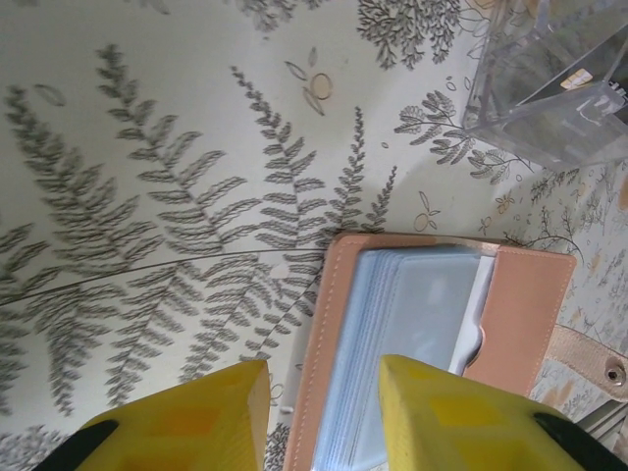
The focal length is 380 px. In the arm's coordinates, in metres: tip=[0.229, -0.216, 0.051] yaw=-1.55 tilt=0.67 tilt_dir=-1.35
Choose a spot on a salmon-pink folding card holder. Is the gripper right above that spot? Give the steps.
Salmon-pink folding card holder: at (422, 324)
Where the gripper would land: (251, 314)
Error right in the image ≈ 0.067 m
Error up in the image ≈ -0.022 m
Image right, in the arm's axes = (cos(yaw), sin(yaw)) = (cos(-1.55), sin(-1.55)) = (0.021, -1.000)
Image up, in the arm's axes = (-sin(yaw), cos(yaw)) = (1.000, 0.021)
Move = error right · image right + error up · image up = 0.067 · (0.021, -1.000) + (-0.022) · (1.000, 0.021) = (-0.021, -0.067) m
New position = tip + move = (0.229, -0.216) + (-0.021, -0.067) = (0.208, -0.283) m
Length of the move = √((-0.021)² + (-0.067)²) = 0.070 m
Lined up (within 0.02 m)? 0.070 ≥ 0.02, so no
